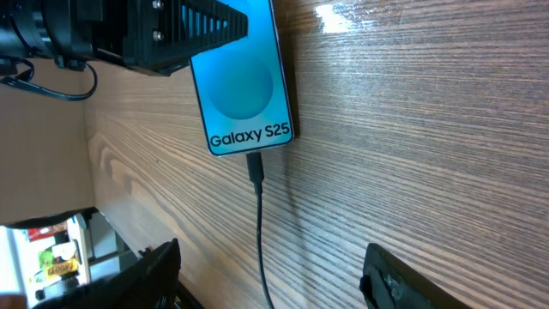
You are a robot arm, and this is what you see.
In the wrist view, how should the gripper be shifted to sit in line with the phone located at (237, 69), in cm?
Answer:
2.7 left; 4.1 up
The phone located at (237, 69) — how far ahead of the fingertips along the approach axis, in cm?
Answer:
14.6
